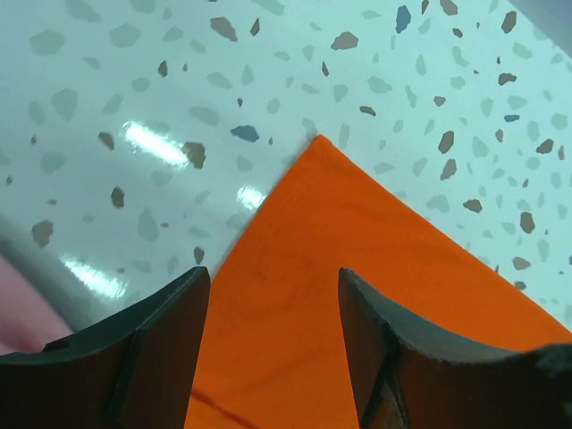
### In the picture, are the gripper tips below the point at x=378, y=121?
yes

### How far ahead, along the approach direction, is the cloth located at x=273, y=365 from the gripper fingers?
10 millimeters

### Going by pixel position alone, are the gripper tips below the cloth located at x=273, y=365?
no

